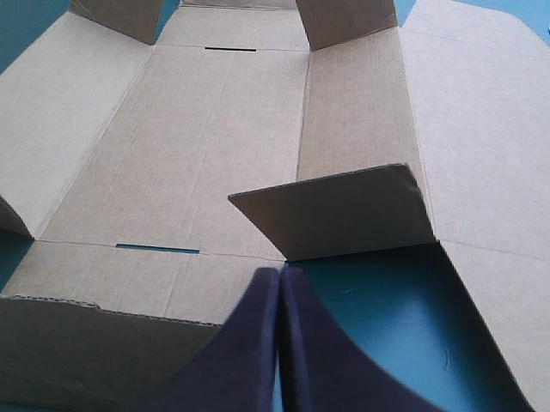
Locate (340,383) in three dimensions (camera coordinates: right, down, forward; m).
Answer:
(0.010, 0.031, 0.067)

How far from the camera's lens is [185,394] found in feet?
0.20

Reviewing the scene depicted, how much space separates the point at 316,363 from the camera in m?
0.07

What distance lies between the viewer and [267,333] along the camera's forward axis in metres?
0.08

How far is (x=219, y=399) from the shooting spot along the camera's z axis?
0.06 m

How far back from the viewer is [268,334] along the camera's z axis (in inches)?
3.31

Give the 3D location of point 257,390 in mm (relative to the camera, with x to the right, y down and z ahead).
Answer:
(-3, 31, 64)

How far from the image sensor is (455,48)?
1.433 ft

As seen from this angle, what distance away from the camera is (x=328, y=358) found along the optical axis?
7.5 centimetres

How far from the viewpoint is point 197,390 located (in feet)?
0.21

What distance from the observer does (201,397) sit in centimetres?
6.2

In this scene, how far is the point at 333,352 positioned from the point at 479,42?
45.5 centimetres

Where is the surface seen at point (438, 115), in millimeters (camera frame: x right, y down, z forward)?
(138, -60, 359)
